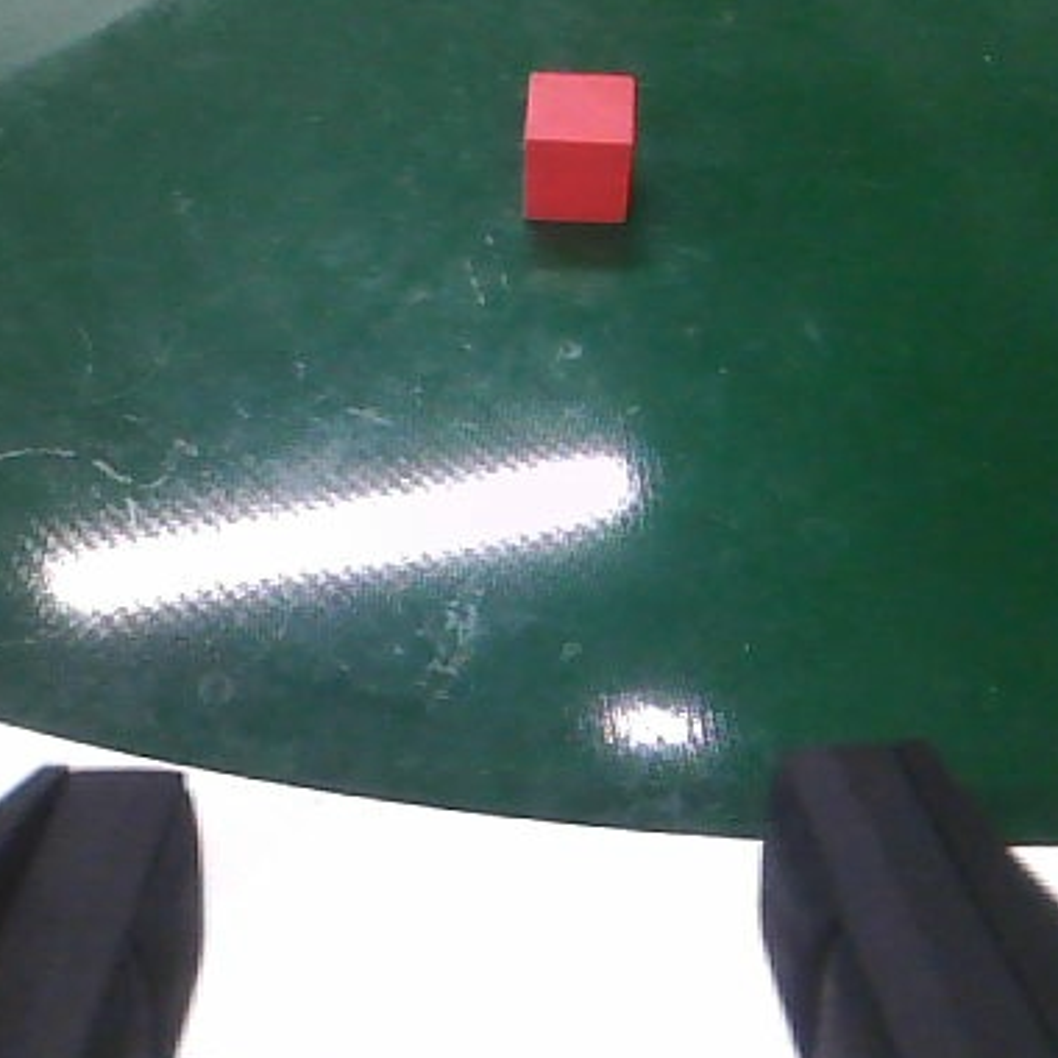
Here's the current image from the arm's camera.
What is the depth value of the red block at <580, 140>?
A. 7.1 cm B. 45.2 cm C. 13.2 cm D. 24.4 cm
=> B.
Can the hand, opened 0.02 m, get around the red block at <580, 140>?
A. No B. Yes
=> A.
